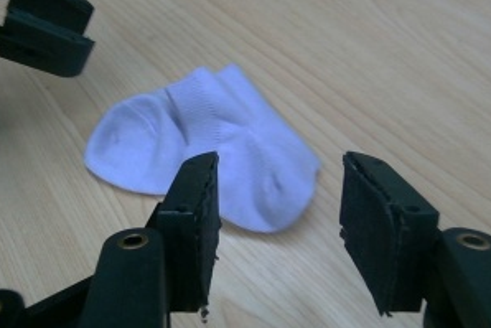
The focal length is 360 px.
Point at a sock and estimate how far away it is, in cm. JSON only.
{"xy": [206, 114], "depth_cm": 18.8}
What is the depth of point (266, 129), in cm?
19.2
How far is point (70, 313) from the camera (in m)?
0.06
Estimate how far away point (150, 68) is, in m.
0.25
